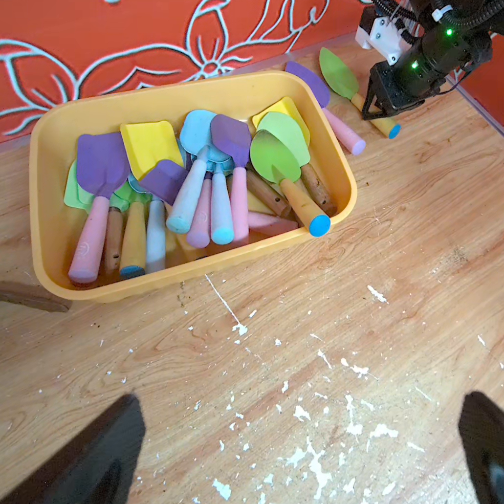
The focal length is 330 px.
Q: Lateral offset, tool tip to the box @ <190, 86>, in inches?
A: Left 5.8 in.
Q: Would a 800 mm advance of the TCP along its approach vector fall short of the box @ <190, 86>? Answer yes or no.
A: No.
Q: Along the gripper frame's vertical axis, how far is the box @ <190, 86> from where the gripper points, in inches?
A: Up 1.6 in.
